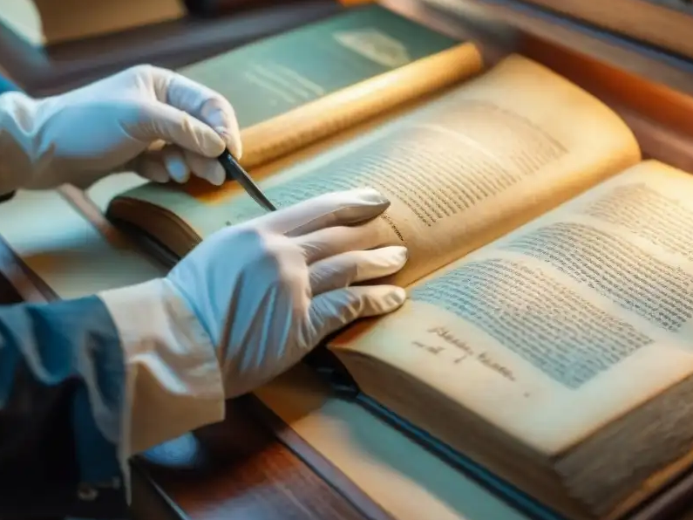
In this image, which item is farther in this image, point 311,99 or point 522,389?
point 311,99

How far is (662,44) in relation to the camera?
862mm

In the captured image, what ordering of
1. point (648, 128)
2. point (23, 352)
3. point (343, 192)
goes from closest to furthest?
point (23, 352) < point (343, 192) < point (648, 128)

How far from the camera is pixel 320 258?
0.78 metres

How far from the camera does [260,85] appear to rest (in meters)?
1.12

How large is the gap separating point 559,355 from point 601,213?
20 centimetres

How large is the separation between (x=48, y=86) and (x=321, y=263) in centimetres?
62

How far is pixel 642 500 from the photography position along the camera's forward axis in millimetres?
600

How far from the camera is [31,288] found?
885mm

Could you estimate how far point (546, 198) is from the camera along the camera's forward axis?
2.92 ft

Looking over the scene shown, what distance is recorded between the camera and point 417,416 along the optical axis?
2.28 feet

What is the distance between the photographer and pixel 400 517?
2.06 feet

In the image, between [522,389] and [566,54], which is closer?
[522,389]

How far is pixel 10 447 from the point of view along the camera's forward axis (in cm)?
62

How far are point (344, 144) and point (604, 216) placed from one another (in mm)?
301

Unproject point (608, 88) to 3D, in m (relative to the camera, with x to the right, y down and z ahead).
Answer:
(0.28, -0.19, 1.05)

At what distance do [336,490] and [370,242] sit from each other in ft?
0.75

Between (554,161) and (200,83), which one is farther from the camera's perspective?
(200,83)

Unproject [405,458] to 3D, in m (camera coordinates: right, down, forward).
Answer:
(0.04, 0.14, 0.68)

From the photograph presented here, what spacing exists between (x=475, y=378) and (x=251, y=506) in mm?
173

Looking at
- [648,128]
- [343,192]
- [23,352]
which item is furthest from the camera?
[648,128]

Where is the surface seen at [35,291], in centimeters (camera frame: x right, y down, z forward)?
(-28, 3, 88)

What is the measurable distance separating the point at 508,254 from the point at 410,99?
1.13ft
